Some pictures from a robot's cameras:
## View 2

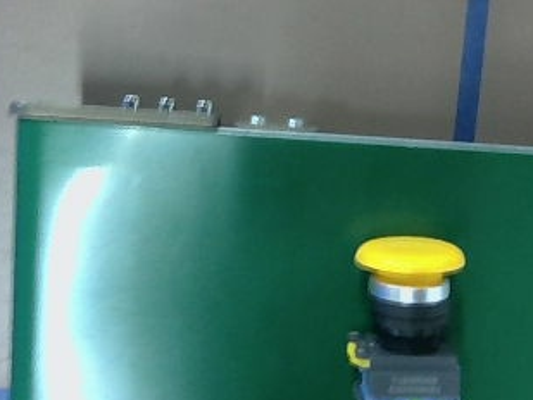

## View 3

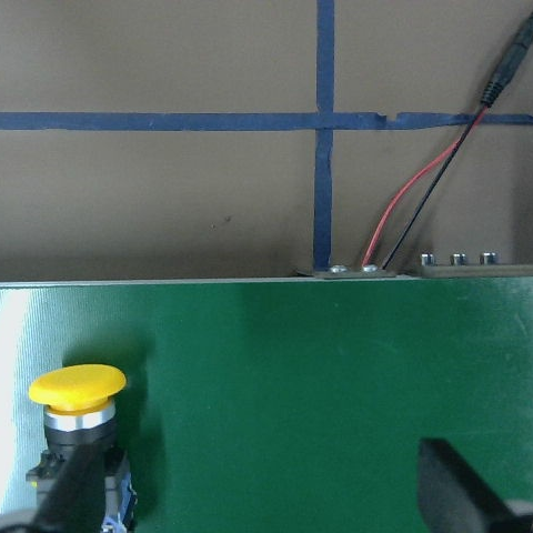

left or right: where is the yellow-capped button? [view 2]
right

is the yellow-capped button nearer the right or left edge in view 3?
left

